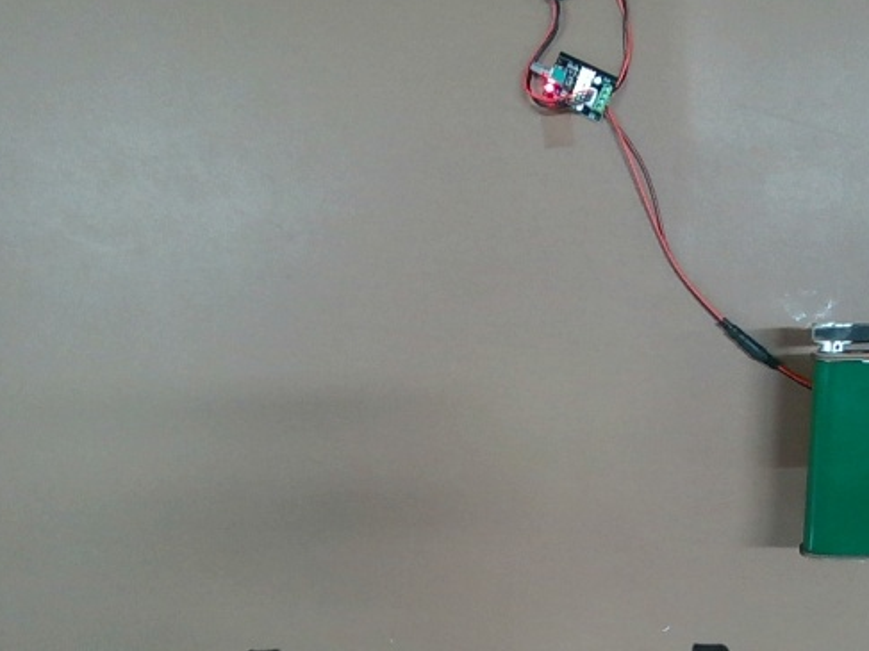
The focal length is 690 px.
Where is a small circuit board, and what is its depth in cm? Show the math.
Position in the image: (575, 82)
Edge pixels: (546, 71), (609, 100)
Size in pixels = √((609 − 546)² + (100 − 71)²) = 69 px
True size ≈ 5.3 cm
Distance = focal length × true size / size in pixels = 690 × 5.3 / 69 = 53.0 cm
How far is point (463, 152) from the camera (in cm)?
55.0
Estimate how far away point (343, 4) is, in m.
0.534
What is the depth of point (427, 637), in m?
0.632
